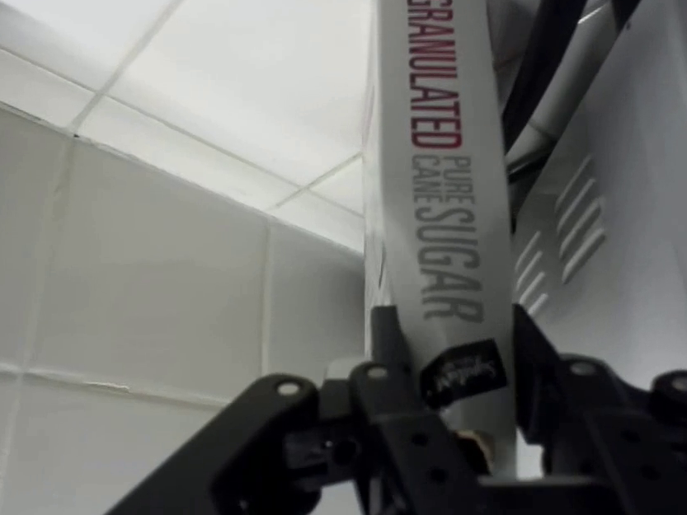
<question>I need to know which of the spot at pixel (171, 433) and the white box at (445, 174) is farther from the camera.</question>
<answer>My answer is the spot at pixel (171, 433).</answer>
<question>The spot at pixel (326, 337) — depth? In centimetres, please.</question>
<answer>Somewhere near 33.8 cm.</answer>
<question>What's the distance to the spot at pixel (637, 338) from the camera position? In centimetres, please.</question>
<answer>18.1 cm or so.</answer>
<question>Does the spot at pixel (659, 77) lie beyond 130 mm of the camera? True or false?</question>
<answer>true</answer>
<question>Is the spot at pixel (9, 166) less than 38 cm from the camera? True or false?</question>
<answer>true</answer>
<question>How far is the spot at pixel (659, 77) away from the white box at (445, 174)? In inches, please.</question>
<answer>Looks like 2.7 in.</answer>
